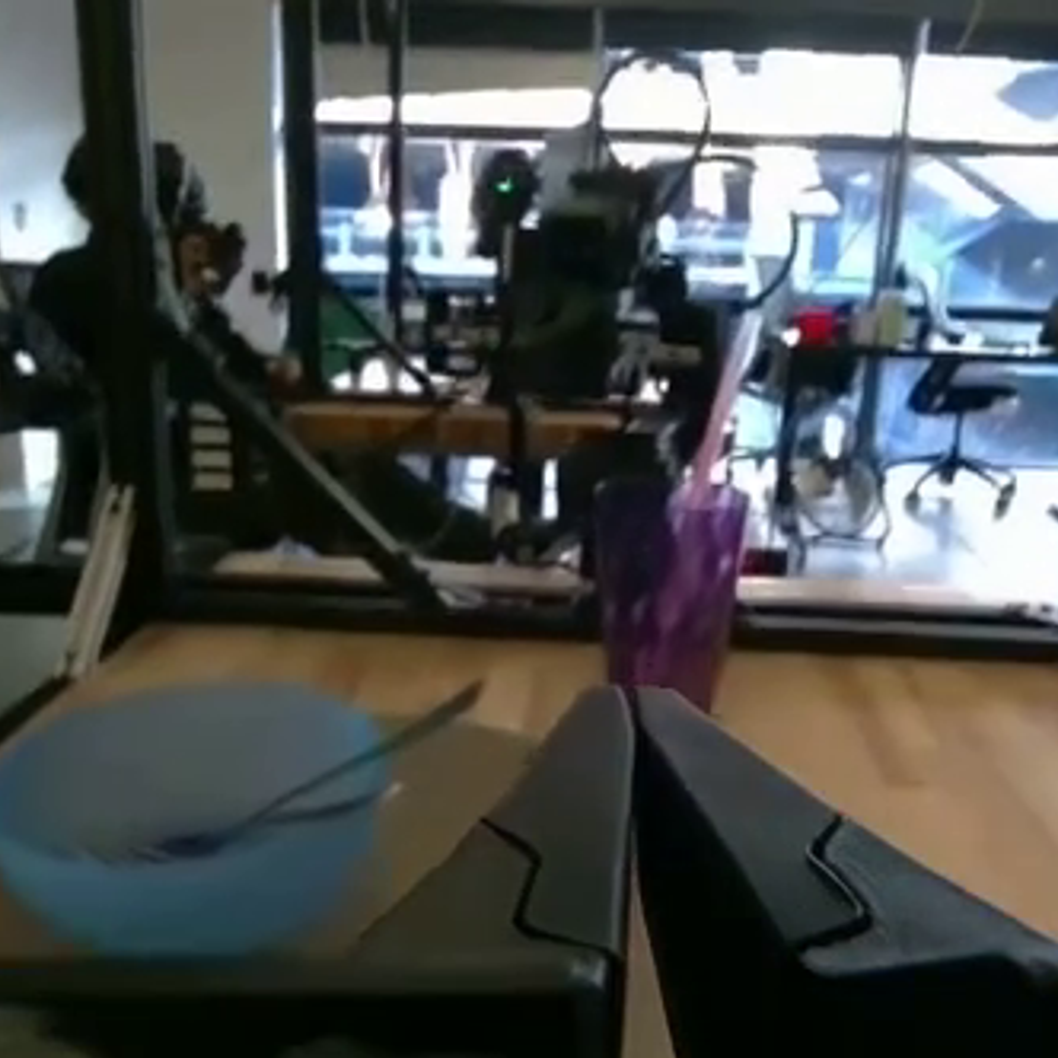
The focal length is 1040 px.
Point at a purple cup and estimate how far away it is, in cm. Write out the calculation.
Pixel: (667, 530)
Endpoints: (599, 588), (735, 600)
Span in the image = √((735 - 599)² + (600 - 588)²) = 137 px
Real span ≈ 7.8 cm
Depth = focal length · real span / span in the image = 1040 · 7.8 / 137 = 59.2 cm
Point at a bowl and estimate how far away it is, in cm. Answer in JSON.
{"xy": [151, 766], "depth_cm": 50.8}
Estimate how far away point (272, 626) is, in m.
0.804
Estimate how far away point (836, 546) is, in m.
3.993
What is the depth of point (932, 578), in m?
3.752
